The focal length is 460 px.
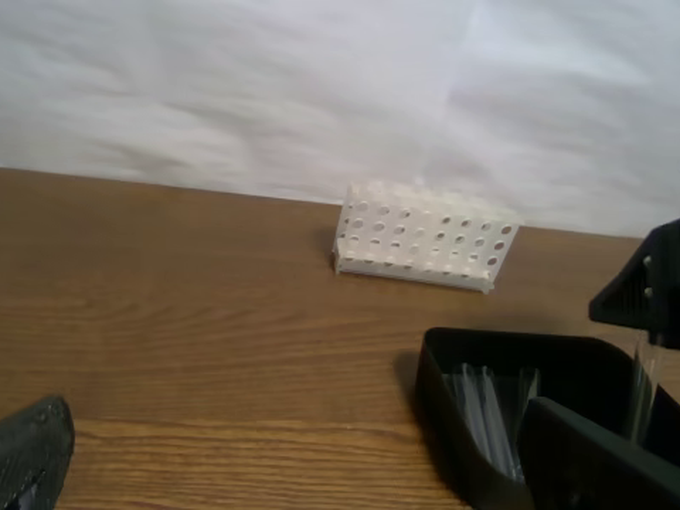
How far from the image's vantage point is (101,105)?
0.536 m

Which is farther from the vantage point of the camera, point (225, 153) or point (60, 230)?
point (225, 153)

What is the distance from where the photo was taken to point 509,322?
0.497 m

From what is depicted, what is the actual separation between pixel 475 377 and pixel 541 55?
0.455 m

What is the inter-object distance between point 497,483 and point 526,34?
546 millimetres

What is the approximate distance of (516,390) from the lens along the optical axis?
393 mm

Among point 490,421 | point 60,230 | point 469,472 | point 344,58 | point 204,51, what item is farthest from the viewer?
point 344,58

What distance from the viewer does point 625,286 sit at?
0.325m

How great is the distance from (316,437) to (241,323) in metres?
0.126

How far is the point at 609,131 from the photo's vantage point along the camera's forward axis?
70.0cm

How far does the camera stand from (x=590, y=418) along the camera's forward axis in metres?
0.392

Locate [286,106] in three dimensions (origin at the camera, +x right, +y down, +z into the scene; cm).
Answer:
(-6.9, -19.0, 58.4)

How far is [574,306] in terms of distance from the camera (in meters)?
0.558

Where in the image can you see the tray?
[471, 434]

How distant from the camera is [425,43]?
582 mm

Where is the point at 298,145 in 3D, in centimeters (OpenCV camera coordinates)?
(-5.7, -14.7, 61.3)

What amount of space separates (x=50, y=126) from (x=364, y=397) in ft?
1.636
